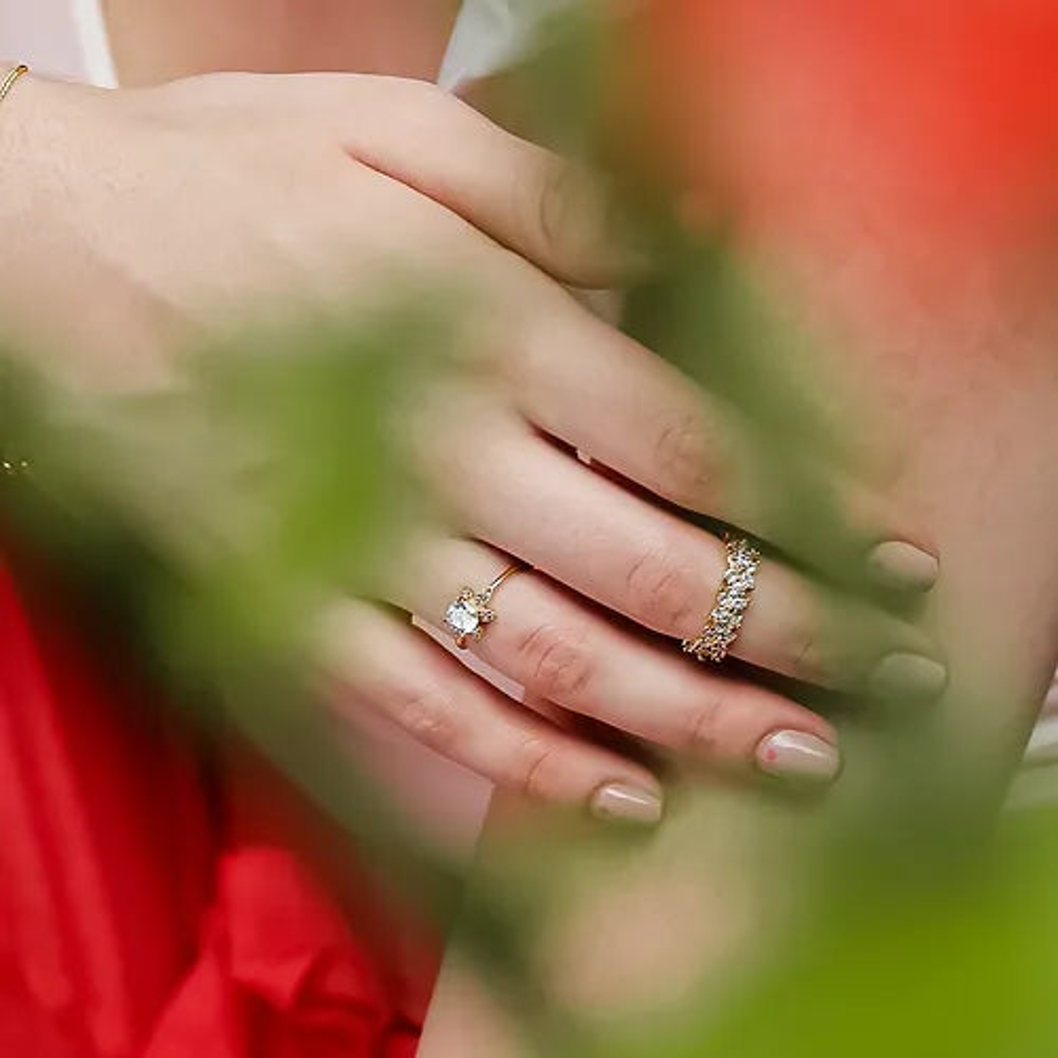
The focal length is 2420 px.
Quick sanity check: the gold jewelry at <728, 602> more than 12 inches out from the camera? yes
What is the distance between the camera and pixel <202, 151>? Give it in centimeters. 38 centimeters
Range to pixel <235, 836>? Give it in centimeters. 49 centimeters
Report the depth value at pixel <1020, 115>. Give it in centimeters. 26 centimeters
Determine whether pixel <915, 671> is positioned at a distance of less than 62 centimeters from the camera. yes
